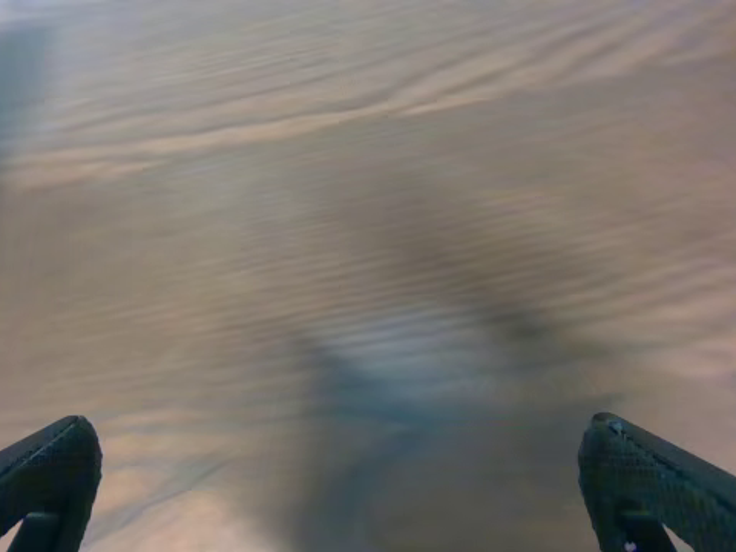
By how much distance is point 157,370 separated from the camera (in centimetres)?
21.8

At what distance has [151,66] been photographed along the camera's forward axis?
0.341 m

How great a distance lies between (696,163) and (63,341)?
1.064 ft

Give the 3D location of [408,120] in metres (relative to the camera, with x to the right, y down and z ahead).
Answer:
(0.023, -0.090, 0.291)

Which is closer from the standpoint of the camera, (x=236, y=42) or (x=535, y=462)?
(x=535, y=462)

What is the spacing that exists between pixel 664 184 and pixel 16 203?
356 mm

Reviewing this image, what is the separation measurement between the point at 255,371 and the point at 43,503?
139 mm

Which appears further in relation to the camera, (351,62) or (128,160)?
(351,62)

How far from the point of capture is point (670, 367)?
0.674 feet

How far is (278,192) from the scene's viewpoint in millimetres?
269

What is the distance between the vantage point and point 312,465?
0.635ft

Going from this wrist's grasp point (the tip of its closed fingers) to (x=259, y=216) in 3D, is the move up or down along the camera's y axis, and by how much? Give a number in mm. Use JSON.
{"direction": "up", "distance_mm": 66}

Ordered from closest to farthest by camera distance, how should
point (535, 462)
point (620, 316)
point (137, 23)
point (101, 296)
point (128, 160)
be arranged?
point (535, 462), point (620, 316), point (101, 296), point (128, 160), point (137, 23)

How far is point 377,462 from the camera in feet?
0.632

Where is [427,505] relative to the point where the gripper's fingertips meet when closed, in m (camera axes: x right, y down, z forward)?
(0.028, 0.050, 0.089)

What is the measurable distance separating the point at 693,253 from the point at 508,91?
0.441 ft

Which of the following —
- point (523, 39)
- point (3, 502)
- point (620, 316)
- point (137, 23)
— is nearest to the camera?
point (3, 502)

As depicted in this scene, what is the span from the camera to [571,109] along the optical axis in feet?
0.935

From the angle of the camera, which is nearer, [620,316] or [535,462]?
[535,462]

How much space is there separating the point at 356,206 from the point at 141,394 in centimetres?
13.7

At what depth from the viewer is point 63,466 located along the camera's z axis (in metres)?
0.081

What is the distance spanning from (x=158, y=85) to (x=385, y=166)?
176 mm

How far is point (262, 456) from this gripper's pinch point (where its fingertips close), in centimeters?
11.4

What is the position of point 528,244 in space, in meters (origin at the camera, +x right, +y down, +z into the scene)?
(0.075, -0.015, 0.240)

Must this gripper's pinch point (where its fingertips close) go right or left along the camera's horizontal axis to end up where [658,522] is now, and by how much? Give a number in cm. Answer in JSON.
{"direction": "right", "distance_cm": 5.0}

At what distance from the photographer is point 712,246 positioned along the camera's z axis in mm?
233

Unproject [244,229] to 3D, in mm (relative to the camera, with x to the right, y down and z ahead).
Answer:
(-65, -25, 258)
